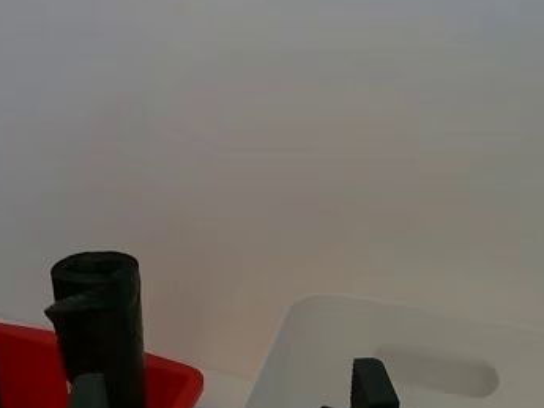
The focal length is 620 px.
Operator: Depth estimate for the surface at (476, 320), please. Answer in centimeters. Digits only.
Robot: 41.0
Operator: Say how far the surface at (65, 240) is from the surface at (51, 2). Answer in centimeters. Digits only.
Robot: 19.5
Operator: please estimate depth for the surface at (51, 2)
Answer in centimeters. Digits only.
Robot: 44.2
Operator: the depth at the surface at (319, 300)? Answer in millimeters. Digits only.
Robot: 420
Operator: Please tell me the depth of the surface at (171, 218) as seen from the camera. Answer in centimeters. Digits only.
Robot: 48.3
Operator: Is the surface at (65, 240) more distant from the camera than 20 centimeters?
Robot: Yes
